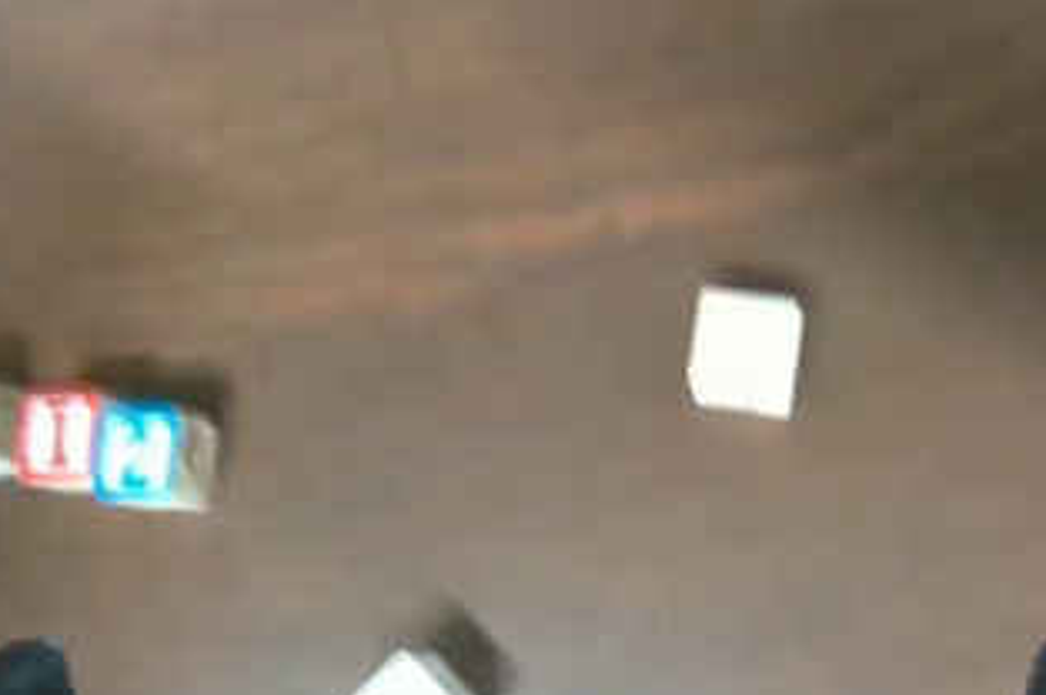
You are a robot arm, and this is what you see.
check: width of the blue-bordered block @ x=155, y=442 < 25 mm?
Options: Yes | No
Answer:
No
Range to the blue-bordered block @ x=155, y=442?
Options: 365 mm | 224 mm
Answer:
365 mm
